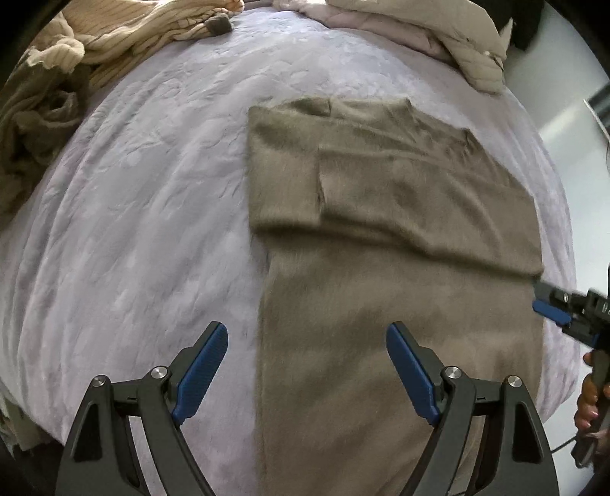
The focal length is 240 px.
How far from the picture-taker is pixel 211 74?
0.752 feet

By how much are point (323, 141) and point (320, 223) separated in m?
0.093

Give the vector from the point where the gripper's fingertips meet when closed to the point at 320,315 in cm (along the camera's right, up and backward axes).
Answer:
(1.0, -0.7, -4.3)

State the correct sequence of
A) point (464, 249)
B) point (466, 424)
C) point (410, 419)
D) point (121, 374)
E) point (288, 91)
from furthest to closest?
point (288, 91)
point (464, 249)
point (410, 419)
point (121, 374)
point (466, 424)

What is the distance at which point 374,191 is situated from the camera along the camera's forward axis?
0.205m

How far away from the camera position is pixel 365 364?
0.171 meters

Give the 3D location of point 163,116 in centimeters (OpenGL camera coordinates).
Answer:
(-17.1, 17.1, -20.5)

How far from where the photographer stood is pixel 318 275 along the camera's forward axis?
17.9 cm

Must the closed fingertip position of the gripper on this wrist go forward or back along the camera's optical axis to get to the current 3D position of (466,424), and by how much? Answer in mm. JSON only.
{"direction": "back", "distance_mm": 87}

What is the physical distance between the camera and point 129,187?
18.1 cm

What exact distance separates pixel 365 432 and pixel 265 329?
0.124 metres

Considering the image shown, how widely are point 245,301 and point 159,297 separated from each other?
0.241ft

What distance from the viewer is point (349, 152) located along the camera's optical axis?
0.704 feet

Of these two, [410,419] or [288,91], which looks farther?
[288,91]

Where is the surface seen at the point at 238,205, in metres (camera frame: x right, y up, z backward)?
(-0.060, 0.048, -0.197)

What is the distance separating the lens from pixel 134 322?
0.152 m

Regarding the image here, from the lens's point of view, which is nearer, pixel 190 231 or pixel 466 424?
pixel 466 424

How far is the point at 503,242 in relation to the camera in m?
0.233

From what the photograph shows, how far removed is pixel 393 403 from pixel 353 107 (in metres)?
0.315

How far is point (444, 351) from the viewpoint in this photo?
0.182 meters

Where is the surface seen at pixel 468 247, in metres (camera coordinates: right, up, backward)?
(0.174, 0.013, -0.210)

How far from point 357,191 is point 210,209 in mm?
130

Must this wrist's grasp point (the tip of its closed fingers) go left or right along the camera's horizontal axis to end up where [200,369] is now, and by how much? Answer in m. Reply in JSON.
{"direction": "left", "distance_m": 0.043}

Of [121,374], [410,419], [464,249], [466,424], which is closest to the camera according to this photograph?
[466,424]

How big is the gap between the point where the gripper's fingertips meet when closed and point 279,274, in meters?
0.058

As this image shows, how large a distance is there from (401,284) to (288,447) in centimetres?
16.5

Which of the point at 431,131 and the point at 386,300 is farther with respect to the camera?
the point at 431,131
